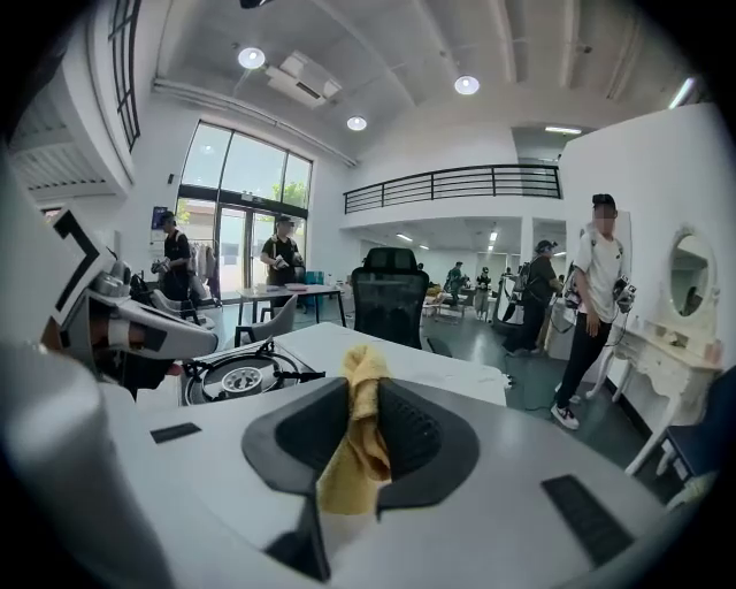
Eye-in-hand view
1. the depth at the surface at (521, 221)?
275.1 cm
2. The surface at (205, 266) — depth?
285.4 cm
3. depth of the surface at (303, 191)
464.0 cm
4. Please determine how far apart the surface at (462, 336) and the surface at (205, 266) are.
514.9 cm
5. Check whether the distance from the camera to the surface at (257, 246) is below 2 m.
no
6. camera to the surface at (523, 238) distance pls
273.1 cm
